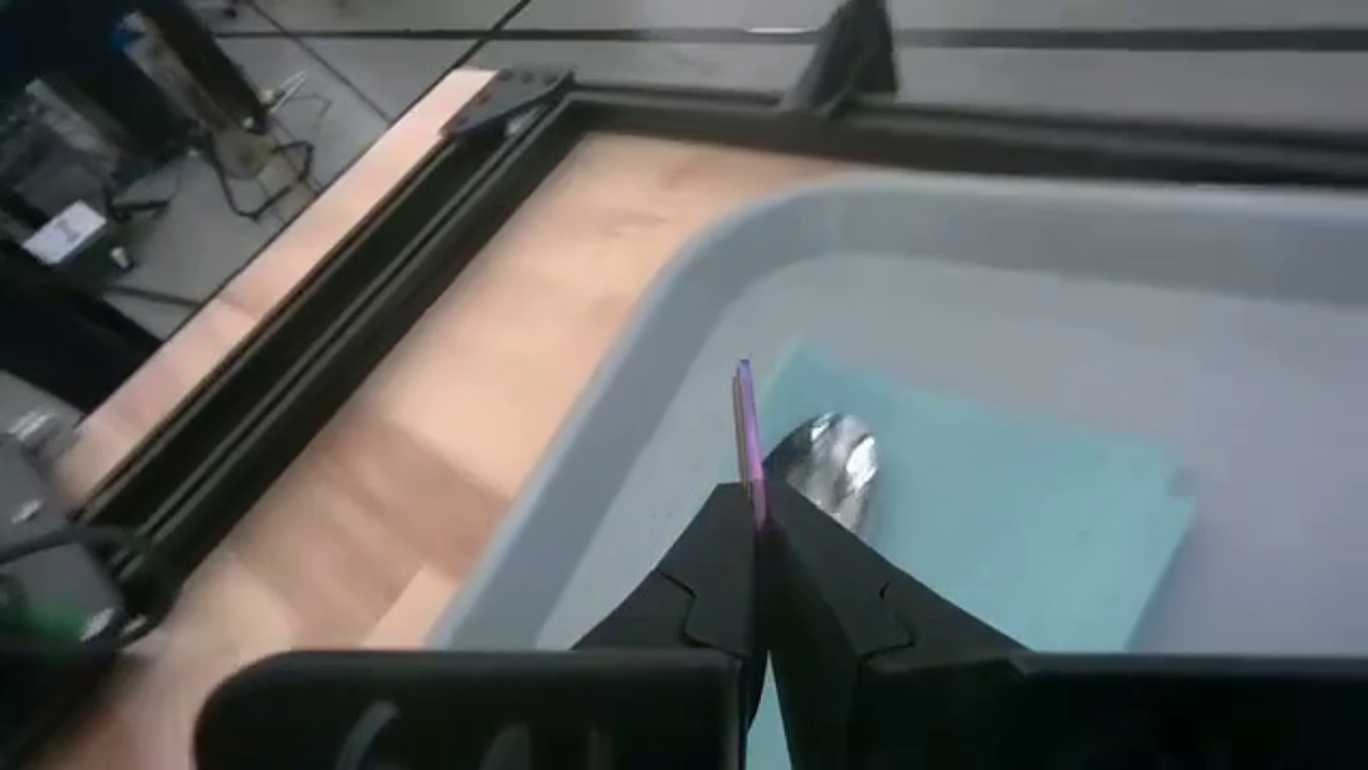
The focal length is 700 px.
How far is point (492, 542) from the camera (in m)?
0.22
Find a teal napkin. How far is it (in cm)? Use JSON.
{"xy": [1029, 512], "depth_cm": 18.8}
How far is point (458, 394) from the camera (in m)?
0.30
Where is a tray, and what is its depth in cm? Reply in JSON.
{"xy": [1142, 311], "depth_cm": 21.1}
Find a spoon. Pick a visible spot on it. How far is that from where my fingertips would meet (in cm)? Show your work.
Where the fingertips would meet: at (754, 509), depth ≈ 10.9 cm
Spoon: at (824, 458), depth ≈ 20.2 cm
Forward = object depth - fingertip depth = 20.2 - 10.9 = 9.3 cm
Right of the fingertips ≈ 2.9 cm
Down from the fingertips ≈ 0.1 cm
Total distance = √(forward² + right² + down²) = √(9.3² + 2.9² + 0.1²) = 9.7 cm
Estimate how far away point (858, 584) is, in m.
0.07
